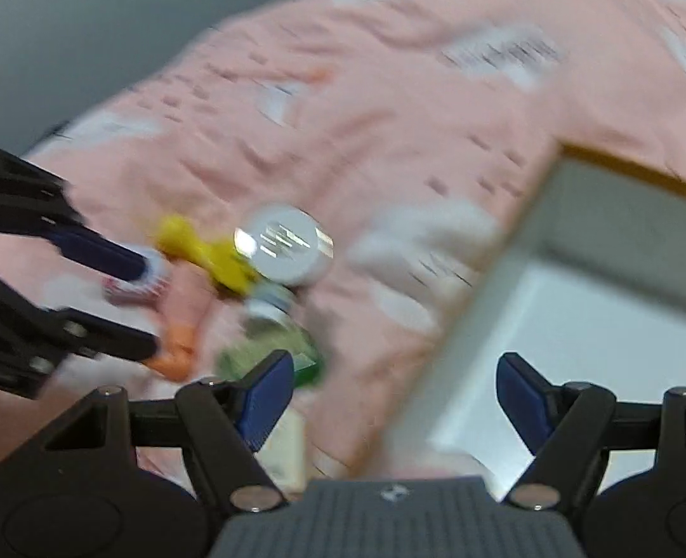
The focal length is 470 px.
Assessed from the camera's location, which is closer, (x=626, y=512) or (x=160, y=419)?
(x=626, y=512)

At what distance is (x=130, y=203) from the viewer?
415mm

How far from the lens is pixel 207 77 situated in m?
0.584

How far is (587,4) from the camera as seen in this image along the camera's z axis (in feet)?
1.652

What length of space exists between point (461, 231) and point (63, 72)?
131.1 cm

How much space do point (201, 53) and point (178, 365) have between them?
496 millimetres

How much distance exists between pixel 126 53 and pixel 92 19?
6.78 inches

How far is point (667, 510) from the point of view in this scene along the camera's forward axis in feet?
0.145

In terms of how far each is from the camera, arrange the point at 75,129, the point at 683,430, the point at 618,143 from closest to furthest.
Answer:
the point at 683,430
the point at 618,143
the point at 75,129

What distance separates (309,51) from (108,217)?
38.5 cm

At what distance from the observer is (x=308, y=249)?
411mm

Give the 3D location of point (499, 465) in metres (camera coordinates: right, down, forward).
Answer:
(0.097, 0.121, 0.276)

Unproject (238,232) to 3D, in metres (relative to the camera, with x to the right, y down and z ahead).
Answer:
(-0.100, -0.044, 0.447)

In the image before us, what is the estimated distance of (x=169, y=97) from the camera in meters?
0.566

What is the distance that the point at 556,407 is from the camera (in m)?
0.095

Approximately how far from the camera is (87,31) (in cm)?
112.0

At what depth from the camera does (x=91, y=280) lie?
1.236 feet

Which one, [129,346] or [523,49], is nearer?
[129,346]

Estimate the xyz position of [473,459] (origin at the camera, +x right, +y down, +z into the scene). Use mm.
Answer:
(81, 117, 283)

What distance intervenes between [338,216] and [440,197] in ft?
0.301

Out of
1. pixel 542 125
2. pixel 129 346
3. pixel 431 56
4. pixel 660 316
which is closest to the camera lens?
pixel 129 346

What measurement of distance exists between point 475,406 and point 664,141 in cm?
35.9

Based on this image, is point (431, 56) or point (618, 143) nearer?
point (618, 143)
